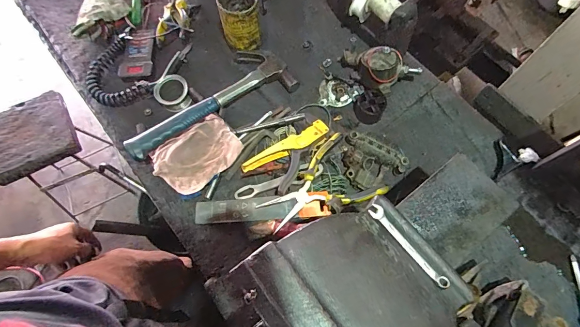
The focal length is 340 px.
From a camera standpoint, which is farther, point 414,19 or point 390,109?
point 390,109

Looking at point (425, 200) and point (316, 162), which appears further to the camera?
point (316, 162)

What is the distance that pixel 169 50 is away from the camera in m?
0.706

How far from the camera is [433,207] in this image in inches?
17.18

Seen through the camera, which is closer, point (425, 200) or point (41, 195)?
point (425, 200)

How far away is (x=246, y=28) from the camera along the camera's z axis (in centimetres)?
65.0

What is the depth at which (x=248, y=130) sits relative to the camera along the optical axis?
626 mm

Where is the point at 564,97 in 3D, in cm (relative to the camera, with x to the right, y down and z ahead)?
(50.9, -12.3, 62.8)

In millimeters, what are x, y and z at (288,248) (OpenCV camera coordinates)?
(-1, 77, 307)

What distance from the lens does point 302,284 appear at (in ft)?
0.957

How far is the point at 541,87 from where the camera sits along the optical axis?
64.9cm

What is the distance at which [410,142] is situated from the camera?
642 mm

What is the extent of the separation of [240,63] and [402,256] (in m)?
0.510

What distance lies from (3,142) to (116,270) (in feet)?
2.500

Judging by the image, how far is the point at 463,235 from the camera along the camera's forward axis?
0.421 m

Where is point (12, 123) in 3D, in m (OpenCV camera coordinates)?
(-0.872, -0.124, 1.065)

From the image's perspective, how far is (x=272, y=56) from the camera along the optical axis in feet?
2.314

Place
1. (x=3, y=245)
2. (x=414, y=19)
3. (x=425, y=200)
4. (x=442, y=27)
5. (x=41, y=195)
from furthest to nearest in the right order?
(x=41, y=195) → (x=442, y=27) → (x=414, y=19) → (x=3, y=245) → (x=425, y=200)

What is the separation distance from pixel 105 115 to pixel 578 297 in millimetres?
892

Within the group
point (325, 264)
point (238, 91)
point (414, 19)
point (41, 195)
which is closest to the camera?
point (325, 264)

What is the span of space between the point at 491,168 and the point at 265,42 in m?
0.506

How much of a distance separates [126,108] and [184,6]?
0.252m

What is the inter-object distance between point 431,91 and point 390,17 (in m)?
0.171
